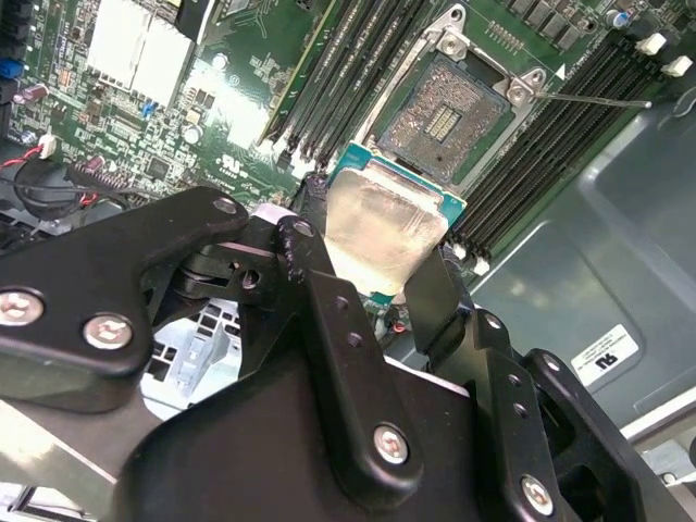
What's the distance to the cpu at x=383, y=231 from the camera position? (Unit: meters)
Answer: About 0.144 m.
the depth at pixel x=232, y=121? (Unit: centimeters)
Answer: About 24.8 cm.
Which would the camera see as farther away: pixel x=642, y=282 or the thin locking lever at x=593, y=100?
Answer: The thin locking lever at x=593, y=100.
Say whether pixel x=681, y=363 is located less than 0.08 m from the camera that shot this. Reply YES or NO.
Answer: NO.
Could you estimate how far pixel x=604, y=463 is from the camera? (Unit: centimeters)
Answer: About 8.8 cm.
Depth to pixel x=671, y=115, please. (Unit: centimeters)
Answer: About 22.7 cm.
